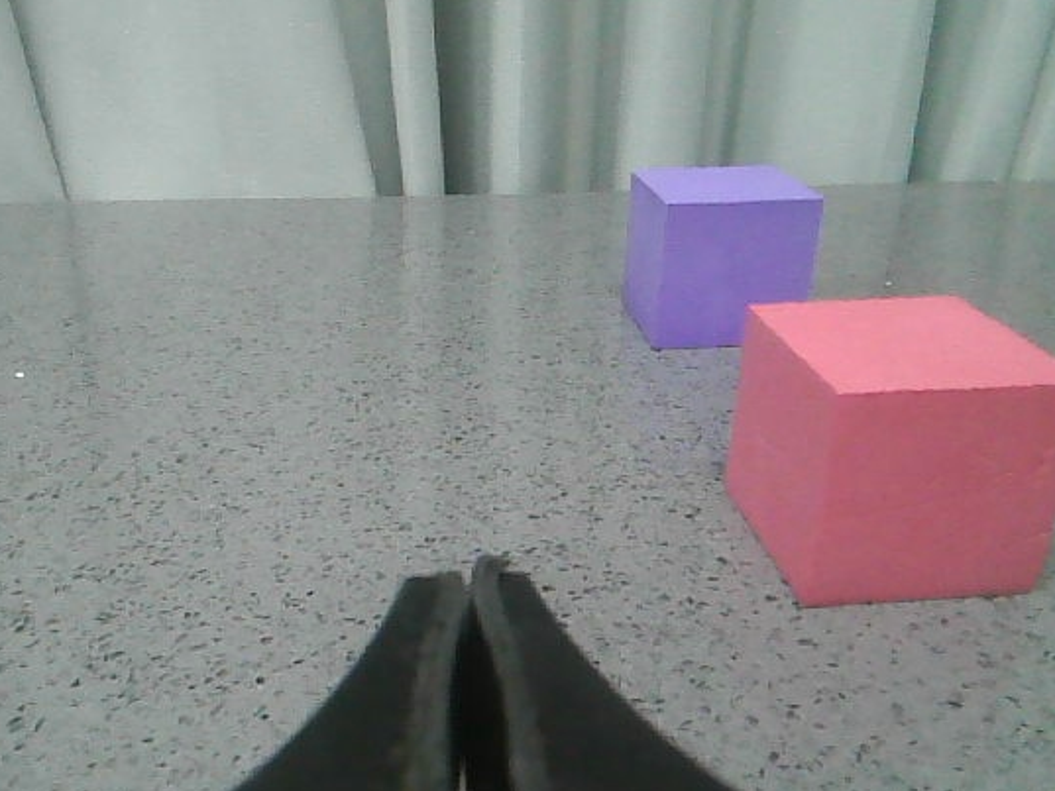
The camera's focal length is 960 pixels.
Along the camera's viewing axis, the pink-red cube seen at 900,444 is 22.2 centimetres out.
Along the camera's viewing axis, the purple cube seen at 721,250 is 37.2 centimetres out.
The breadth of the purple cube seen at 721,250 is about 8.0 centimetres.
